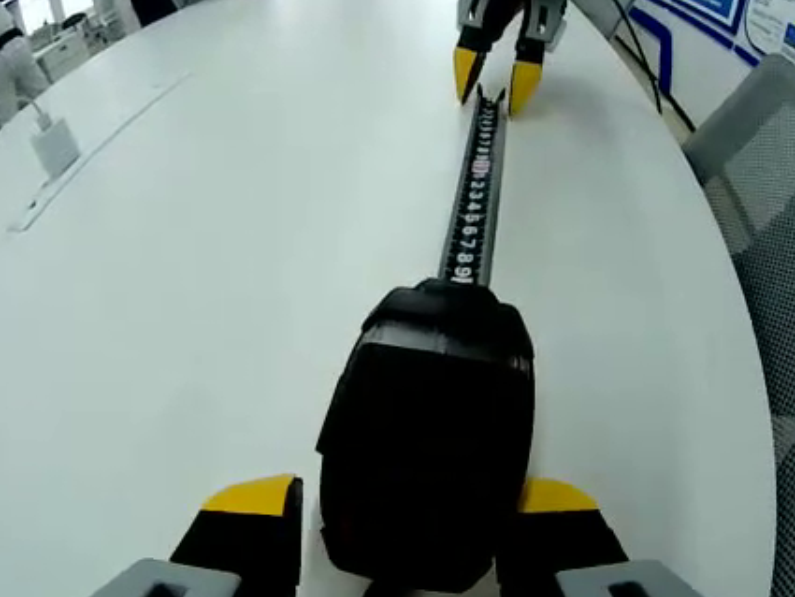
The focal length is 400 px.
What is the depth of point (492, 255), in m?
0.206
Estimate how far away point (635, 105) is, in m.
0.354
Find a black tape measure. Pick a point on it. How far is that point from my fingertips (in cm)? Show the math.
Where the fingertips would meet: pixel (423, 480), depth ~ 11.6 cm
Black tape measure: pixel (425, 440), depth ~ 7.0 cm
Forward = object depth - fingertip depth = 7.0 - 11.6 = -4.6 cm
Right of the fingertips ~ -0.1 cm
Down from the fingertips ~ -3.2 cm
Total distance = sqrt(forward**2 + right**2 + down**2) = sqrt((-4.6)**2 + (-0.1)**2 + (-3.2)**2) = 5.6 cm
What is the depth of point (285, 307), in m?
0.188
